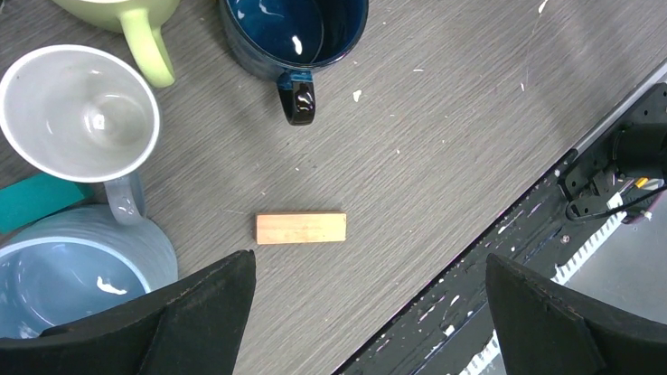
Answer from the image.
When the white cup seen at (76, 105) is moved to the navy cup seen at (295, 30), does it go right or left in the photo? Format: JSON
Answer:
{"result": "right"}
Are the parallel jaws to the left of the block seen at (281, 227)? Format: JSON
Answer:
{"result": false}
Toward the white cup seen at (76, 105), does the navy cup seen at (295, 30) need to move up or down in the image? Format: JSON
Answer:
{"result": "down"}
Which direction in the image, down or up, should the block seen at (281, 227) be moved toward the white cup seen at (76, 105)? Format: JSON
Answer:
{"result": "up"}
